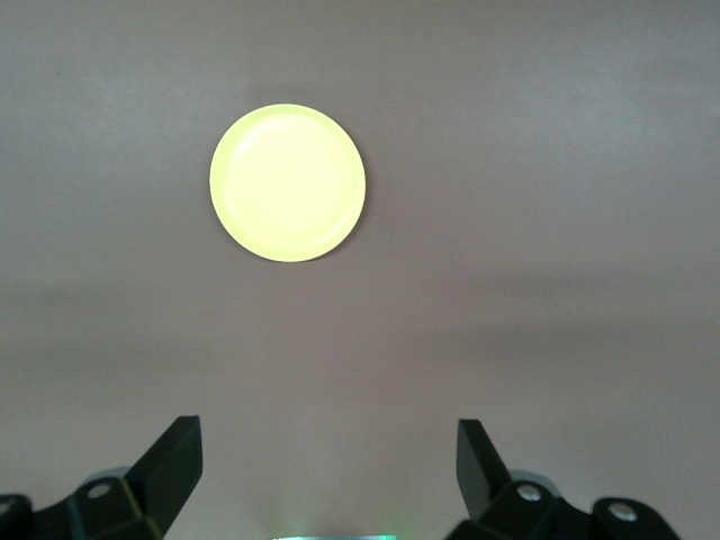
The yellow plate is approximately 188 mm in width.
